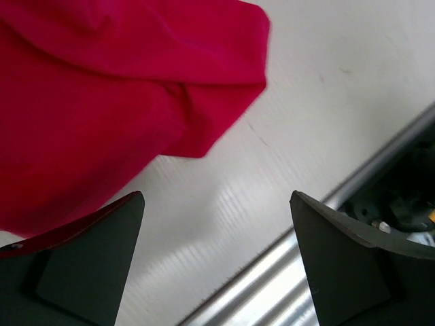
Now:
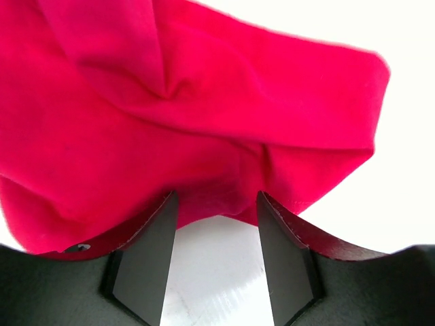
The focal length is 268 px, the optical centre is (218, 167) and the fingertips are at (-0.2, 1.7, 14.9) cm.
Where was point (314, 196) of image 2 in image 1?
[227, 125]
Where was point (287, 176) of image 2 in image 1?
[204, 110]
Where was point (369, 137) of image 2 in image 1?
[262, 73]
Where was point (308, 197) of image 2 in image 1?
[223, 126]
